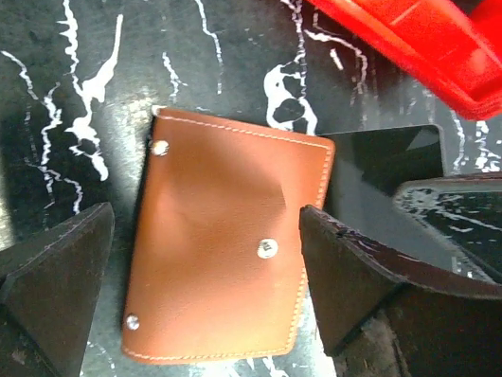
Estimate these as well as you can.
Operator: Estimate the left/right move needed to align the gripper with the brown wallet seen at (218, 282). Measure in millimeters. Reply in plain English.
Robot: 7 millimeters to the right, roughly.
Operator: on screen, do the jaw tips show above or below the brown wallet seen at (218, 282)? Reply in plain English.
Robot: The jaw tips appear above the brown wallet seen at (218, 282) in the photo.
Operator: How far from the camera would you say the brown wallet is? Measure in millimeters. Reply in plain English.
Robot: Approximately 158 millimeters.
